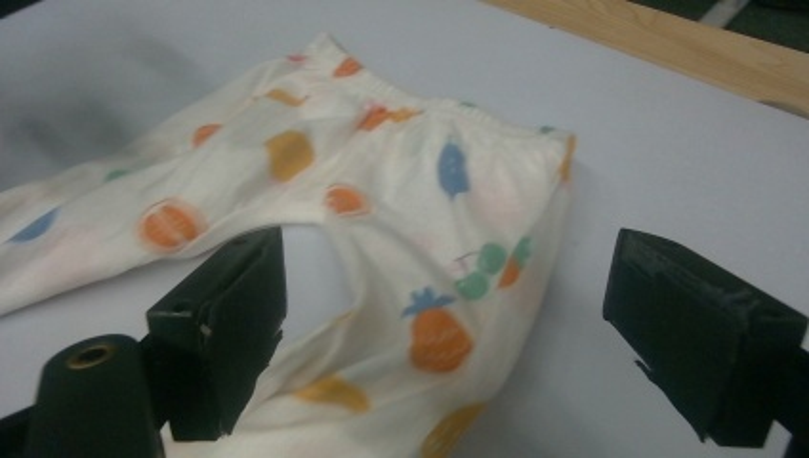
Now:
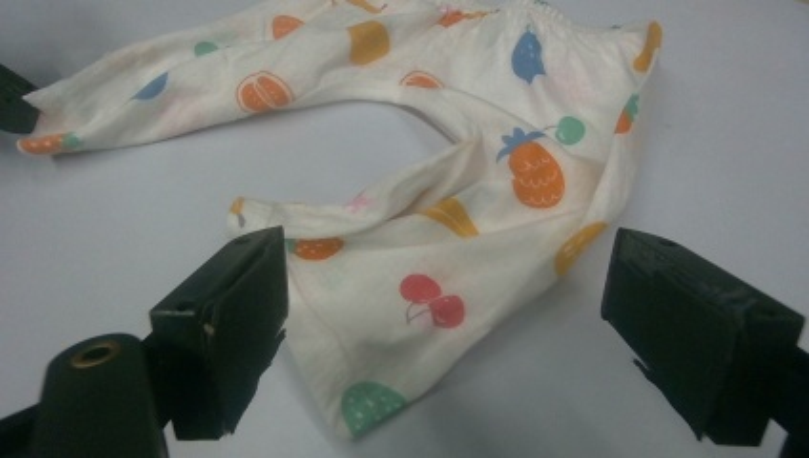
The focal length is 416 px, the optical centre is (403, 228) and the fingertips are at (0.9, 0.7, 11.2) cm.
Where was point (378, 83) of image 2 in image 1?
[300, 204]
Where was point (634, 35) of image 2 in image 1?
[559, 144]
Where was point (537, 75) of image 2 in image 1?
[458, 193]
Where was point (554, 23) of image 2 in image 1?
[480, 129]
